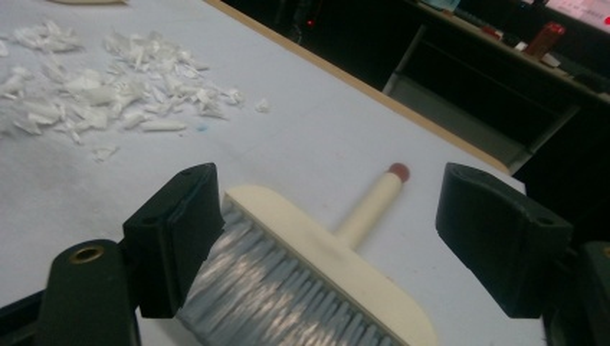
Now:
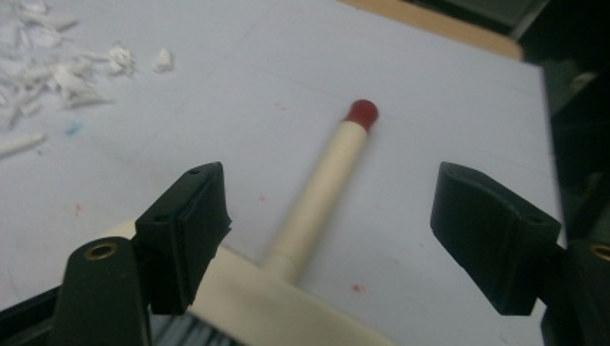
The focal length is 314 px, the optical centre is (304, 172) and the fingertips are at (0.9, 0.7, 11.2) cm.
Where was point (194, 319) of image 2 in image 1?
[287, 253]
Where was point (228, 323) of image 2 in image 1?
[311, 258]
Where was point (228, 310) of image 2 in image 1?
[312, 250]
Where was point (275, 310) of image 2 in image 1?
[343, 261]
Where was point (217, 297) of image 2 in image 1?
[305, 240]
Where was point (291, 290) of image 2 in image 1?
[353, 255]
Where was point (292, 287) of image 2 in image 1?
[355, 254]
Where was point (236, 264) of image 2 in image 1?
[316, 227]
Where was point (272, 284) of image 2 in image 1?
[341, 247]
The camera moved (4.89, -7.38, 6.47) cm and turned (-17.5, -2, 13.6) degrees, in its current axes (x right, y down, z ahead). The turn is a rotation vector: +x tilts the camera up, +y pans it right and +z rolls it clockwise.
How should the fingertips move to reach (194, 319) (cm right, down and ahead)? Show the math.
Match in image 1: (287, 253)
Lens distortion: small
Without the rotation = (287, 253) rotated by (17.5, 2, -13.6) degrees = (306, 157)
Disparity in y = 157 - 319 = -162 px
Pixels from centre = 157 - 172 = -15 px
Depth = (focal length * move down - pixels from centre * move ahead) / disparity = (314 * (-7.38) - (-15) * 6.47) / (-162) = (-2317.32 - (-97.05)) / (-162) = -2220.27 / (-162) = 13.7 cm
Right of the camera = (x - centre x) * depth / focal length = (194 - 304) * 13.7 / 314 = -4.8 cm
Down from the camera = (y - centre y) * depth / focal length = (319 - 172) * 13.7 / 314 = 6.4 cm
From the fingertips = (right, down, depth) - fingertips = (-4.8, 6.4, 13.7) - (0.9, 0.7, 11.2) = (-5.7, 5.7, 2.5) cm
Between the fingers? no
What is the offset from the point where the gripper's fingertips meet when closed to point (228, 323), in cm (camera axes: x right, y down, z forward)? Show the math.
Match in image 1: (311, 258)
Lens distortion: small
Without the rotation = (311, 258) rotated by (17.5, 2, -13.6) degrees = (330, 156)
Disparity in y = 156 - 323 = -167 px
Pixels from centre = 156 - 172 = -16 px
Depth = (focal length * move down - pixels from centre * move ahead) / disparity = (314 * (-7.38) - (-16) * 6.47) / (-167) = (-2317.32 - (-103.52)) / (-167) = -2213.8 / (-167) = 13.3 cm
Right of the camera = (x - centre x) * depth / focal length = (228 - 304) * 13.3 / 314 = -3.2 cm
Down from the camera = (y - centre y) * depth / focal length = (323 - 172) * 13.3 / 314 = 6.4 cm
From the fingertips = (right, down, depth) - fingertips = (-3.2, 6.4, 13.3) - (0.9, 0.7, 11.2) = (-4.1, 5.7, 2.1) cm
Between the fingers? no
